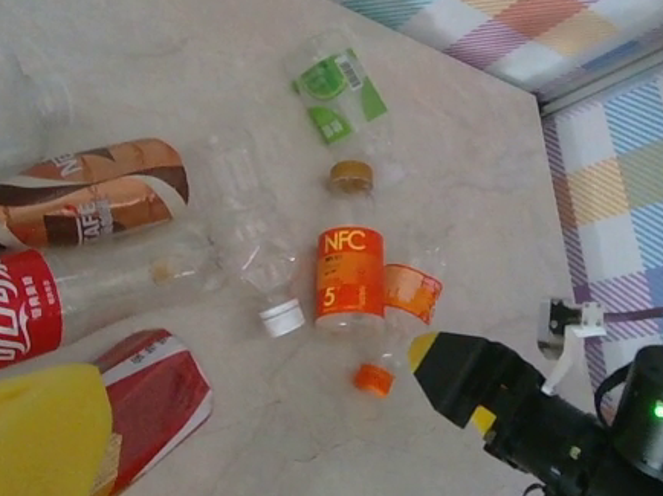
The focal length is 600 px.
Q: Drag the red cola bottle at column 14, row 312 horizontally toward the nearest side edge of the frame. Which of its sides is at the back, left or right?
A: right
Q: Would telling the robot to swing its gripper rightward in the camera frame send it toward it or away from it, with respect to the brown-label bottle at column 75, row 200?
A: away from it
